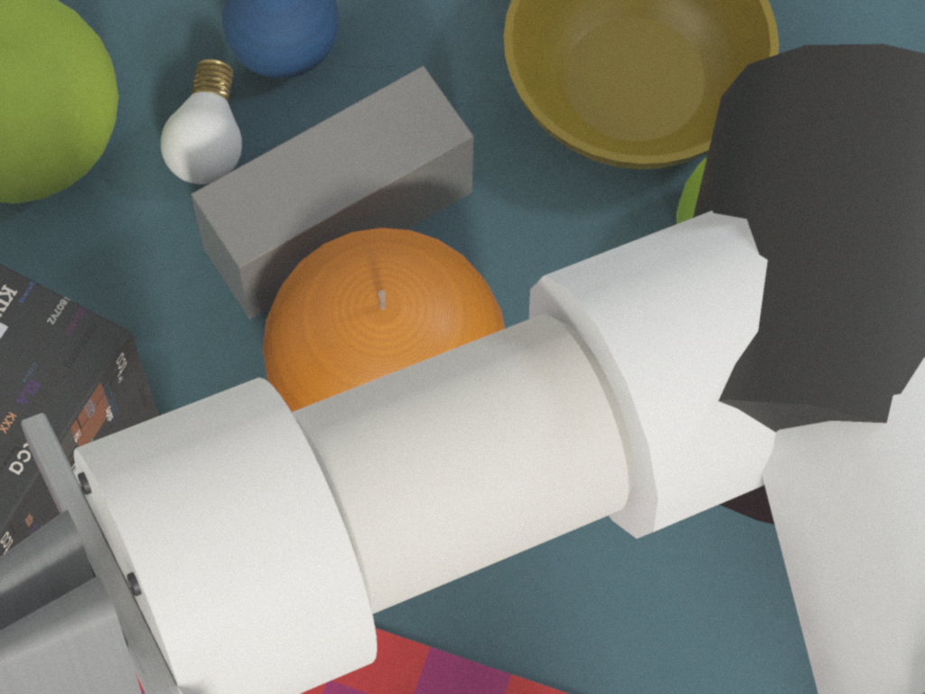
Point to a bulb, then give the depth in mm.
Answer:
[203,128], 817 mm

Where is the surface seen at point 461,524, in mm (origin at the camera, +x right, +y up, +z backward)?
(0, -38, -491)

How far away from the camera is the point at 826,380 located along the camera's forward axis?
488 mm

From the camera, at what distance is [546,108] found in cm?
83.9

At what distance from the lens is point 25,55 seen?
0.783 m

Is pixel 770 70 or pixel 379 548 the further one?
pixel 770 70

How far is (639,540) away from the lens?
2.598 feet

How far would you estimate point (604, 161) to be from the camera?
2.674 ft

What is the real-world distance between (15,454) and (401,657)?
211 mm

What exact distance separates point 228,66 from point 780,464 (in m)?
0.392

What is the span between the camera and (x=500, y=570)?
78.8 centimetres

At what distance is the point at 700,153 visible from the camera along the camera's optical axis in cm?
81.1

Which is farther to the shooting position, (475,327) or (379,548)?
(475,327)

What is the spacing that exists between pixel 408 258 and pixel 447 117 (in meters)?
0.072

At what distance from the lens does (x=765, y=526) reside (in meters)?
0.794

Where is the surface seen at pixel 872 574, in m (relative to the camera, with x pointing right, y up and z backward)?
(0.084, -0.046, -0.470)

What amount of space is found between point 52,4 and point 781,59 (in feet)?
1.151

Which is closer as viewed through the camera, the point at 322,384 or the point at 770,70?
the point at 770,70
